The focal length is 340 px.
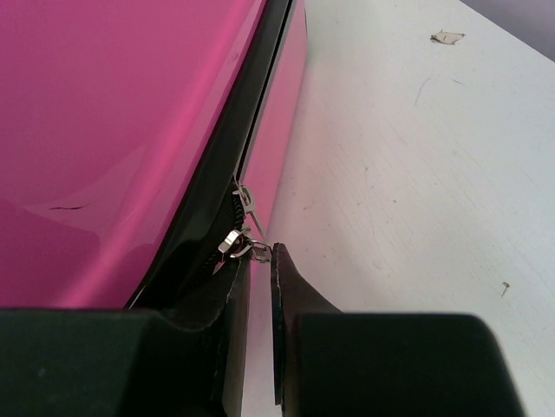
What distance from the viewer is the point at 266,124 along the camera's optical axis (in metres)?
0.212

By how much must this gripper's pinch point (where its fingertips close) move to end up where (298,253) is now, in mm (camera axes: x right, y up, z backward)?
(21, -12, -96)

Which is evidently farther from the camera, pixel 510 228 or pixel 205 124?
pixel 510 228

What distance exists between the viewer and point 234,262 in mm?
120

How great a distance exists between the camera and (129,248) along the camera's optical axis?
106 millimetres

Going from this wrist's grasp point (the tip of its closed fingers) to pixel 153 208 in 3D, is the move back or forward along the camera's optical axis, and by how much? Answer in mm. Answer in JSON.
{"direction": "back", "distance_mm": 36}

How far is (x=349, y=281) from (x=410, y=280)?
0.129 feet

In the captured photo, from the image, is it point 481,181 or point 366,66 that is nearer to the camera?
point 481,181

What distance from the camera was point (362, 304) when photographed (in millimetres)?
217

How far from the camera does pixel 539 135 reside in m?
0.260

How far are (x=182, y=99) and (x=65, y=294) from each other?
0.082 meters

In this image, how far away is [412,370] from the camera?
0.031 meters

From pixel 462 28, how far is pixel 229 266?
1.225 ft

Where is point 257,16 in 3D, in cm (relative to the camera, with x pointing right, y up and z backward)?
(-1.0, 10.4, -17.8)

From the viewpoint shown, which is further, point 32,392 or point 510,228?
point 510,228

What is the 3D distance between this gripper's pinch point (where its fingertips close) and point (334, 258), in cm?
10.1

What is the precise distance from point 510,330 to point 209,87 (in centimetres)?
20.9

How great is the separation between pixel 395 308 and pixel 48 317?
0.209 meters

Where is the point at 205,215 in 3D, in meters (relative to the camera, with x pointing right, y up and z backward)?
(-0.027, 0.000, -0.128)

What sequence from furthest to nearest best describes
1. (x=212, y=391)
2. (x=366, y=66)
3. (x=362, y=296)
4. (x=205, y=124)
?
(x=366, y=66) → (x=362, y=296) → (x=205, y=124) → (x=212, y=391)

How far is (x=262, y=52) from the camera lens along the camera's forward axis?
0.577 ft

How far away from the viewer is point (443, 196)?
0.247 meters

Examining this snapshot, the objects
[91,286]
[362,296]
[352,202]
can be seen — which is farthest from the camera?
[352,202]

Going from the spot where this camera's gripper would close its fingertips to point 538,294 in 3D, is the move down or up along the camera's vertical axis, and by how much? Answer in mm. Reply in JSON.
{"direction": "down", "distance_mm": 32}

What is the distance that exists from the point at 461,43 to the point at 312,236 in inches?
10.15

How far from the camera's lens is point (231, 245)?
0.456 feet

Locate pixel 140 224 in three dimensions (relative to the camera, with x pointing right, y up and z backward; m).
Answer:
(-0.045, -0.004, -0.110)
